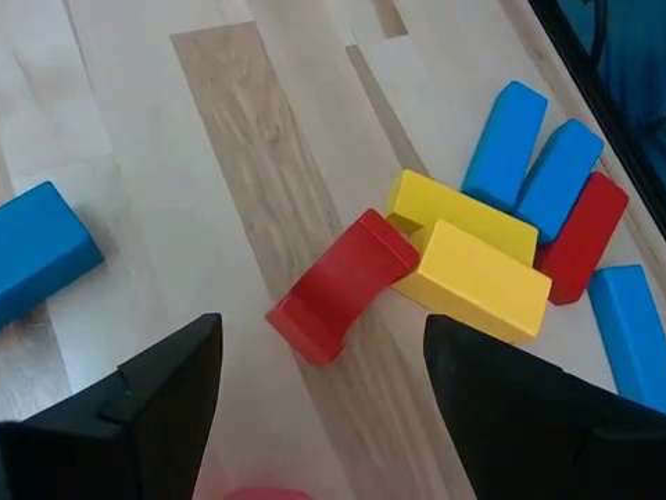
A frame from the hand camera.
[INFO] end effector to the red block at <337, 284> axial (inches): 3.3
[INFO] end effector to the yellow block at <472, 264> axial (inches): 3.2
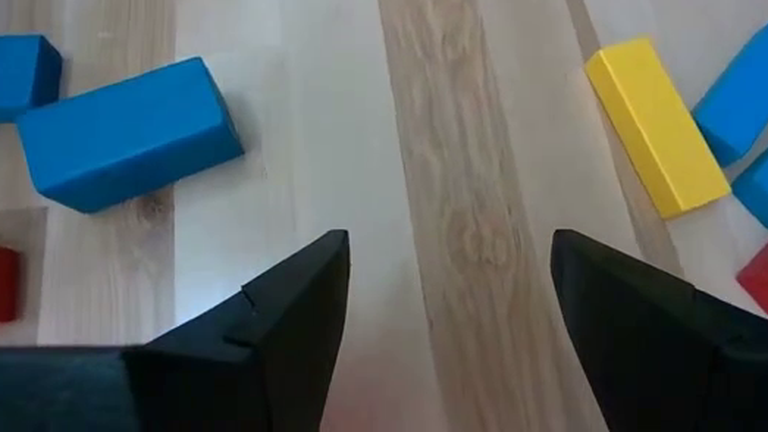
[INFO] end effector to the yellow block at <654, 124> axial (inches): 3.6
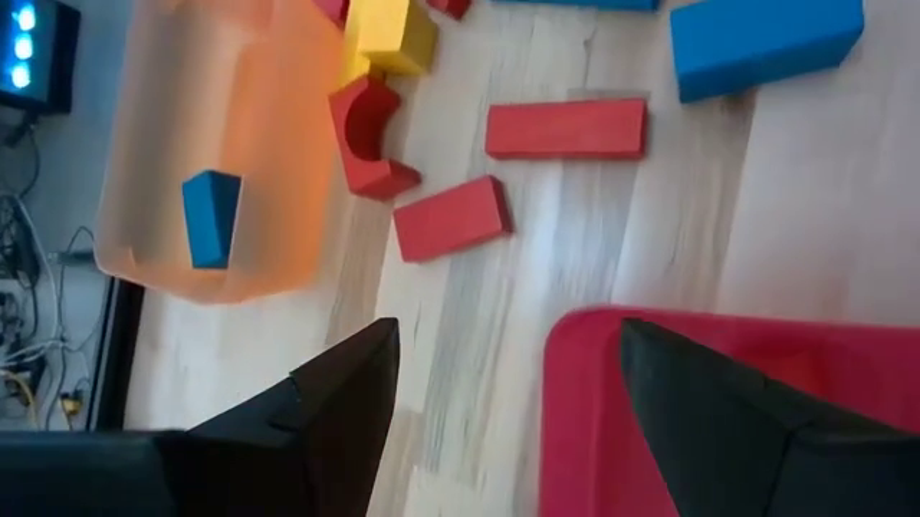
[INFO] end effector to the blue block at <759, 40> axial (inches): 3.8
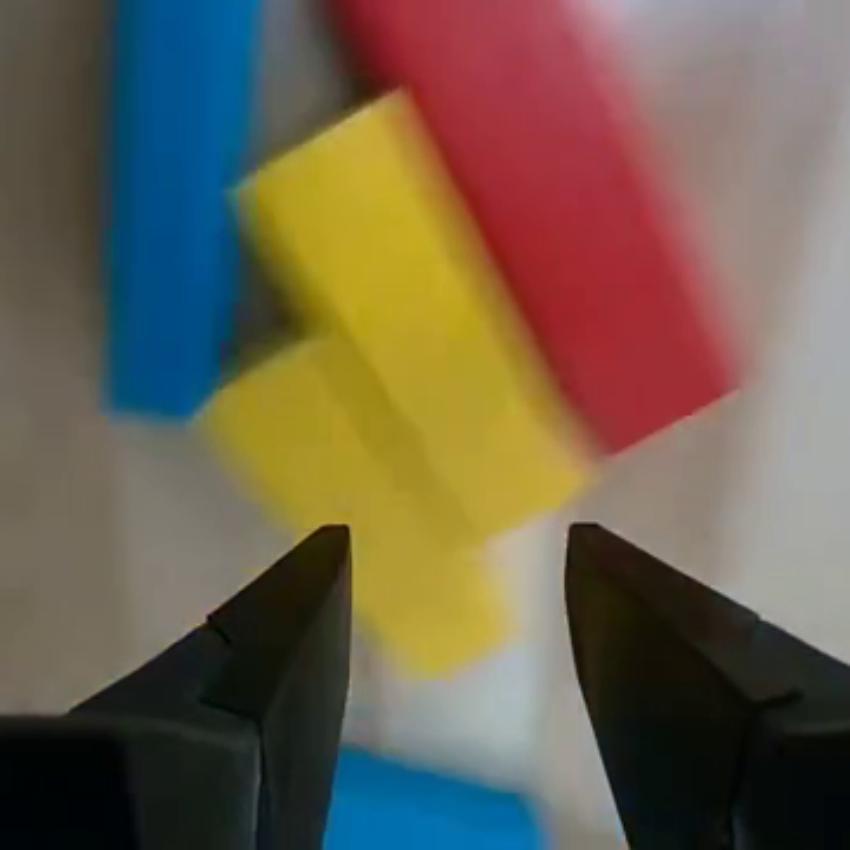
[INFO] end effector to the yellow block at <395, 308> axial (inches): 0.7
